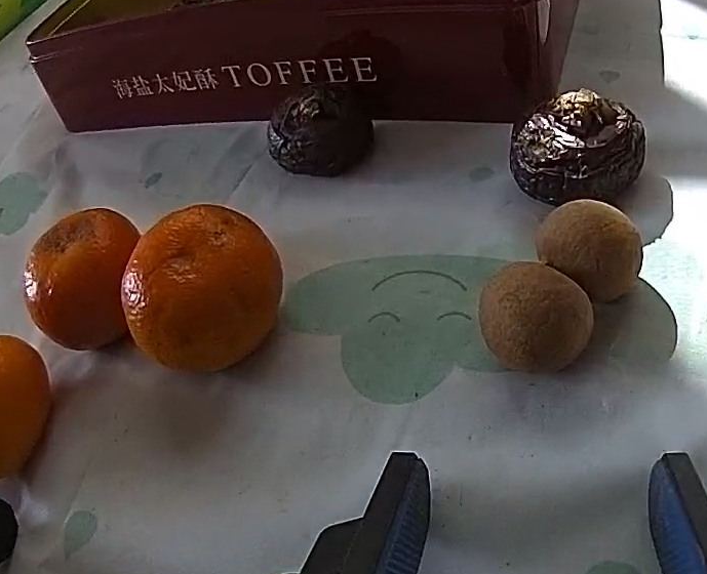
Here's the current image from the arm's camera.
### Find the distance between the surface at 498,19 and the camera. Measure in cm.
Approximately 17.1 cm.

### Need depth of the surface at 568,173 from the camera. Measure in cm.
The surface at 568,173 sits about 15.5 cm away.

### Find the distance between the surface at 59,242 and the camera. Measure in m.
Around 0.171 m.

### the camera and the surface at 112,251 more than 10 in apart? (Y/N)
N.

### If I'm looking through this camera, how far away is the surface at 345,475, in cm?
13.6 cm from the camera.

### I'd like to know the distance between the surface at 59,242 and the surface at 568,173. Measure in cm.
Estimated: 14.4 cm.

